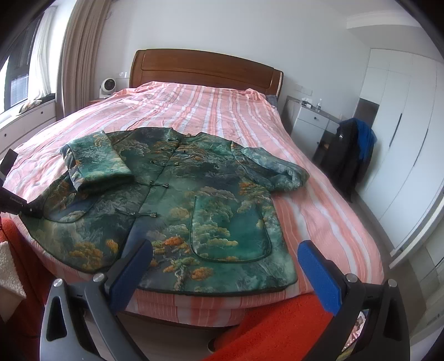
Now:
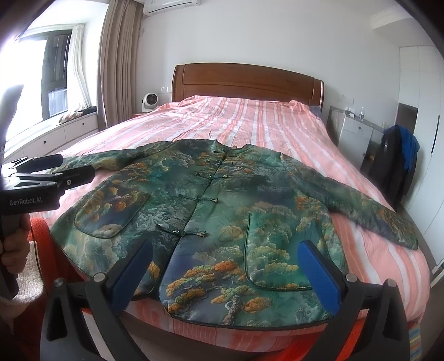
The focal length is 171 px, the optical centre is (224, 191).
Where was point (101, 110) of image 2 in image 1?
[60, 97]
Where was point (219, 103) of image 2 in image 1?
[175, 89]
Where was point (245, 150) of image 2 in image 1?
[198, 138]
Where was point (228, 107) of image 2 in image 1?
[184, 94]
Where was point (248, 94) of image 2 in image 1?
[205, 81]
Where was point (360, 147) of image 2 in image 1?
[315, 136]
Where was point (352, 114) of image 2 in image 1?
[308, 105]
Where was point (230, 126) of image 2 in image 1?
[183, 113]
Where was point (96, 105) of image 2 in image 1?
[55, 92]
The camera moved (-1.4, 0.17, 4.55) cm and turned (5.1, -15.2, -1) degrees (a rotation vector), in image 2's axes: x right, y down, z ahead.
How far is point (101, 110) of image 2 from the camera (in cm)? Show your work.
Match in image 1: (60, 97)
Lens distortion: too large to triangulate
Depth ≈ 163.2 cm
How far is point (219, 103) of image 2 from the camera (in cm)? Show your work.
Match in image 1: (175, 89)
Lens distortion: too large to triangulate
Depth ≈ 157.4 cm
